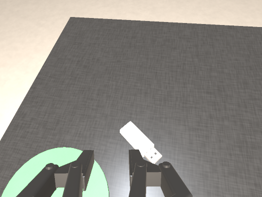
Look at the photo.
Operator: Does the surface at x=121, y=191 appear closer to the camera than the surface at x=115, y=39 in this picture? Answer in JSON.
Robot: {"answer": true}
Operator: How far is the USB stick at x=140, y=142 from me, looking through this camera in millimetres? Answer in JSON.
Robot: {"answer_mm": 169}
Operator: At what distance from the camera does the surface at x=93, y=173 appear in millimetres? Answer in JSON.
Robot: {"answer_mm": 161}
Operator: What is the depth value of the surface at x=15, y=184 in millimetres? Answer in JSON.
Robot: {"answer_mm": 157}
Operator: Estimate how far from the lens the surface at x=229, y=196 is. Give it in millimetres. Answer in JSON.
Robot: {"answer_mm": 152}
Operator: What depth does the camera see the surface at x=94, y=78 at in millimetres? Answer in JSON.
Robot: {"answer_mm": 229}
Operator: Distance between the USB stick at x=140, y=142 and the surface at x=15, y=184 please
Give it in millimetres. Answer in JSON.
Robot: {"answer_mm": 122}
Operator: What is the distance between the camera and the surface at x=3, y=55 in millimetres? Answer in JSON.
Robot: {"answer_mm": 1567}
